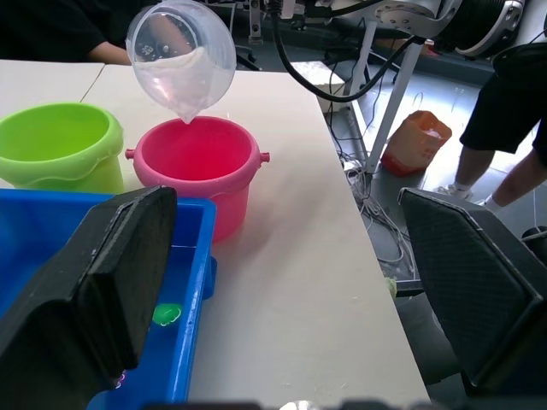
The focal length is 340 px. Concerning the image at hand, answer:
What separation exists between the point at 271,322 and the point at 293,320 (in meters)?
0.019

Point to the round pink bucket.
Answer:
(194, 161)

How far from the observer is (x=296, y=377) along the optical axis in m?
0.249

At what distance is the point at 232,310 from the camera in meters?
0.287

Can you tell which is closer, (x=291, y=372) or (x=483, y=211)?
(x=483, y=211)

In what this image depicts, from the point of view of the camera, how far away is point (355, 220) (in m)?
0.386

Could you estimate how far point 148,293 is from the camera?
7.5cm

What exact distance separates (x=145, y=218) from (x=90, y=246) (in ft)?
0.045

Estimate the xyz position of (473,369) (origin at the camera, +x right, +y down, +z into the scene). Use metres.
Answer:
(0.042, 0.034, 0.069)

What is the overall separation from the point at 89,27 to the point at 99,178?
2.626 feet

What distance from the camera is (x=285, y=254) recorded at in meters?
0.341

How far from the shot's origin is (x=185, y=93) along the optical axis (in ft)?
1.057

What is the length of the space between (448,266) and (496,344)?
0.060ft

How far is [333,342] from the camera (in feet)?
0.892

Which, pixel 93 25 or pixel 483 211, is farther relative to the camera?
pixel 93 25

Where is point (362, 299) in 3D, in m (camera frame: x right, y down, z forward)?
(0.081, 0.087, 0.307)

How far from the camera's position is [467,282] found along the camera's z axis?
0.227ft

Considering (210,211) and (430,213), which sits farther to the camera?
(210,211)
